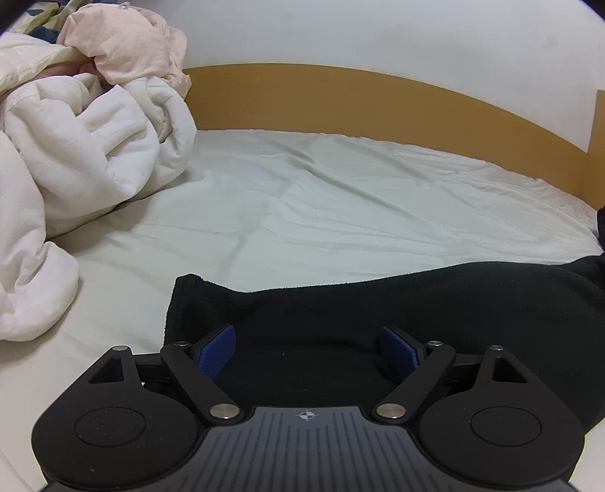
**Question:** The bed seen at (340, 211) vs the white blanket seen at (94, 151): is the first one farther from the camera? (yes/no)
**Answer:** Yes

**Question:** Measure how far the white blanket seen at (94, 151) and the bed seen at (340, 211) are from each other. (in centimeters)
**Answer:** Looks like 28.4cm.

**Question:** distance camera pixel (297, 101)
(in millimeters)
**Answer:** Close to 771mm.

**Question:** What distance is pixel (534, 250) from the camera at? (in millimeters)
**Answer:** It's roughly 318mm from the lens.

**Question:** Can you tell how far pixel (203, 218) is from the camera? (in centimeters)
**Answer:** Roughly 30.2cm from the viewpoint.

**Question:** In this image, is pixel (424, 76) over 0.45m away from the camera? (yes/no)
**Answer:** Yes

